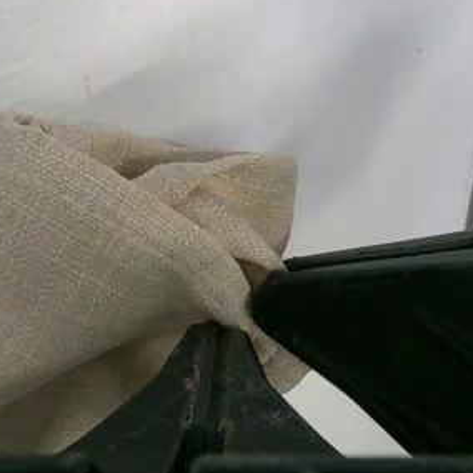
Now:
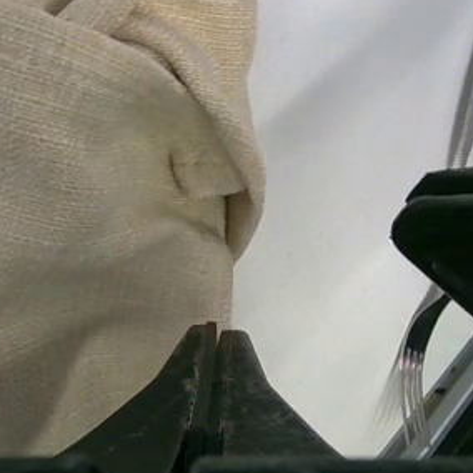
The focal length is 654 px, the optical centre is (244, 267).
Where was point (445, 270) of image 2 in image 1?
moved
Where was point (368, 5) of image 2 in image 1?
[397, 160]
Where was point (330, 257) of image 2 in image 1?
hidden
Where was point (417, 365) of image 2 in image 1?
hidden
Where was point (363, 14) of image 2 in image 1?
[394, 167]
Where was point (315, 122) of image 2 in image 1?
hidden
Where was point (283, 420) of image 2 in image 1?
on the gripper
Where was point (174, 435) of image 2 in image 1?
on the gripper
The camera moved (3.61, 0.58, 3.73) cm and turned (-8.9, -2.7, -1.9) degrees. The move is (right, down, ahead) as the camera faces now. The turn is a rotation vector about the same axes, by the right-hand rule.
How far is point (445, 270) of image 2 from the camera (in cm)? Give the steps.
Match in image 1: it moved, so can't triangulate
Estimated depth ≈ 13.8 cm
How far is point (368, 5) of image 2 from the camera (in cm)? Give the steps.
Match in image 1: (397, 160)
Lens distortion: small
With the camera's turn undone = (397, 160) rotated by (8.9, 2.7, 1.9) degrees = (442, 56)
Shift in x = 442 - 368 = 74 px
Pixels from centre = 442 - 244 = 198 px
Depth = (focal length * move right - pixels from centre * move ahead) / shift = (654 * 3.61 - 198 * 3.73) / 74 = (2360.94 - 738.54) / 74 = 1622.4 / 74 = 21.9 cm
